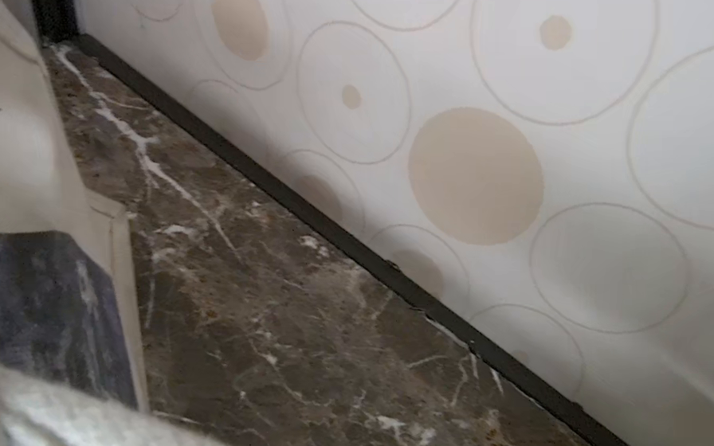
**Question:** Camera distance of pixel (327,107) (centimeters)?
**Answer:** Approximately 45 centimeters.

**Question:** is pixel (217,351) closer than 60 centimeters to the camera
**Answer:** Yep.

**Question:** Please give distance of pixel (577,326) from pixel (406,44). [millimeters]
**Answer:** Approximately 236 millimeters.

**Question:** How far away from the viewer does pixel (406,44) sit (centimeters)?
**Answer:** Approximately 38 centimeters.

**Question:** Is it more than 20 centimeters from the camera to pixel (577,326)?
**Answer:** Yep.

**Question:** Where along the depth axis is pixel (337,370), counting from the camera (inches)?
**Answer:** Approximately 15 inches.

